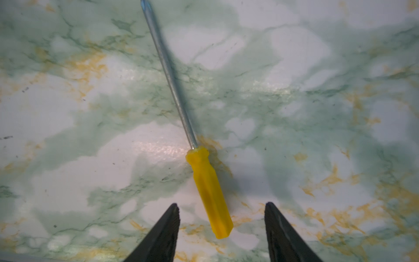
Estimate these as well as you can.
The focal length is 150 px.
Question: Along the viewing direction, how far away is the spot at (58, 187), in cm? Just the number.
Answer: 12.7

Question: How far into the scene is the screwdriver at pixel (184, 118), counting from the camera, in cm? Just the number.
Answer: 10.3

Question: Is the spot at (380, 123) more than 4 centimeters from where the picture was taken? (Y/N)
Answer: Y

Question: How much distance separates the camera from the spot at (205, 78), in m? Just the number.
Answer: 0.099

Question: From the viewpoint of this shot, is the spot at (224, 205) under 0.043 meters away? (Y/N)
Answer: N

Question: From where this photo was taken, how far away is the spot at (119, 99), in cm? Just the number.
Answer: 10.5

